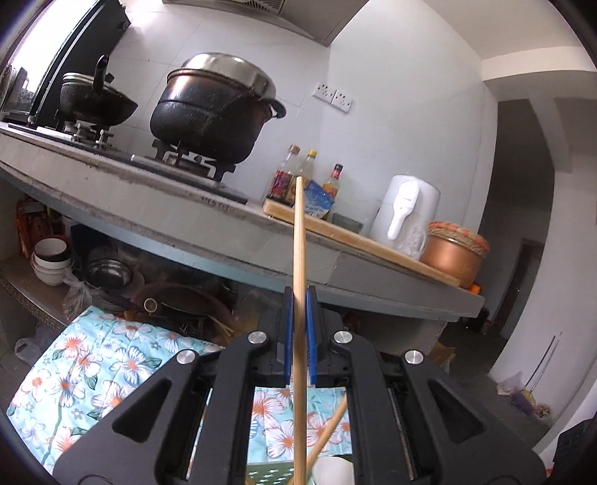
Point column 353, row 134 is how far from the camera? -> ~91.0 centimeters
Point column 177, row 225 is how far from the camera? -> ~27.5 centimeters
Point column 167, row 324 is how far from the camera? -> ~43.6 centimeters
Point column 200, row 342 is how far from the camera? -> ~34.9 centimeters
